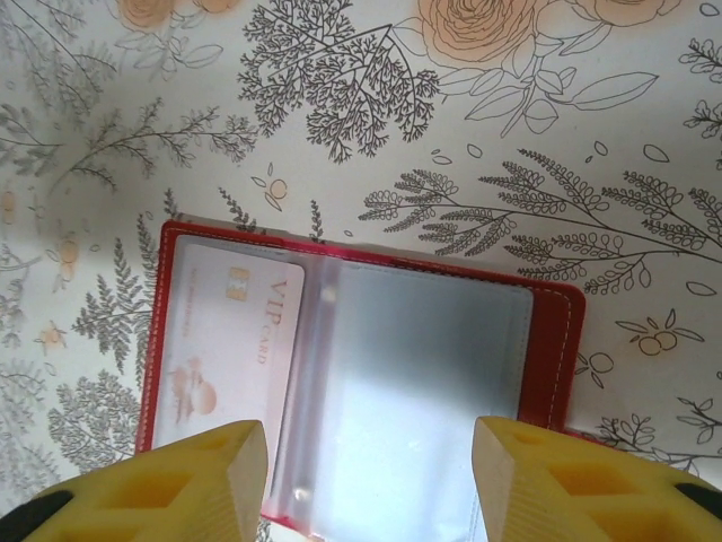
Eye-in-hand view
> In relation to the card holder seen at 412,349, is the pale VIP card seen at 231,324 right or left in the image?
left
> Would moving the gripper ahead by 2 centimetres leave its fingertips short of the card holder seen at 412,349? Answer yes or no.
yes
